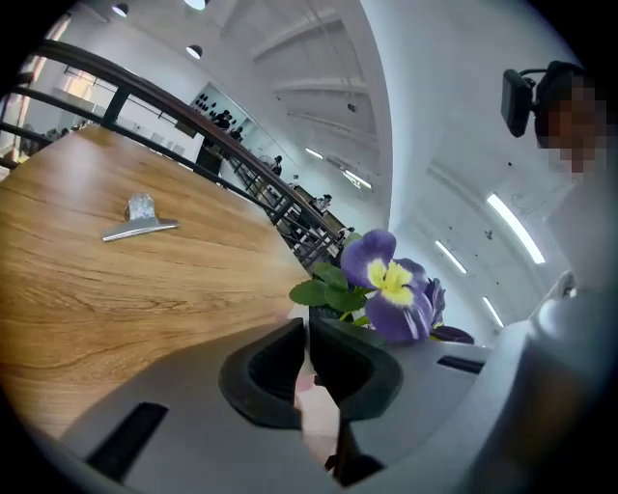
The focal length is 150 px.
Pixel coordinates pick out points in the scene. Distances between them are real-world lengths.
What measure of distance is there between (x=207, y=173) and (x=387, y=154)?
69.56 inches

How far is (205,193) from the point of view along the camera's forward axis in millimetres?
483

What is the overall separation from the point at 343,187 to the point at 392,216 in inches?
96.73

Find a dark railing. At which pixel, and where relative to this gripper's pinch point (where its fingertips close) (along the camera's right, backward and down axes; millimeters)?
(241, 155), offset (-344, -558, -545)

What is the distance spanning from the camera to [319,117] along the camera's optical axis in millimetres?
3443

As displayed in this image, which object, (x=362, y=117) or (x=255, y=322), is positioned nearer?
(x=255, y=322)

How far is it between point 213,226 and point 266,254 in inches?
8.32

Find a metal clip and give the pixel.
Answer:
[141,223]

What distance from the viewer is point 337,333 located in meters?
0.078

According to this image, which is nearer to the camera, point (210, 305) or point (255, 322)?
point (210, 305)

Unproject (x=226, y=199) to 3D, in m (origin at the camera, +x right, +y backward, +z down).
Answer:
(-0.359, -0.604, -0.223)

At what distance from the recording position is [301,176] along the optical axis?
5.162 metres

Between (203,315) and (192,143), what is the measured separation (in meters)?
5.010

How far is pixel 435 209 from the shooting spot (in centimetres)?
291.7

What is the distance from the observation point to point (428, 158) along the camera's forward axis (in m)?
1.939

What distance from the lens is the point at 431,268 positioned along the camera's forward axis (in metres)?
3.513

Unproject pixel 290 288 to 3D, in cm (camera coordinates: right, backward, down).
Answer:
(-5.0, -48.3, 13.7)

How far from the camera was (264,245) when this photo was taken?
56.8 centimetres

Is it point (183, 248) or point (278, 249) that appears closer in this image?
point (183, 248)
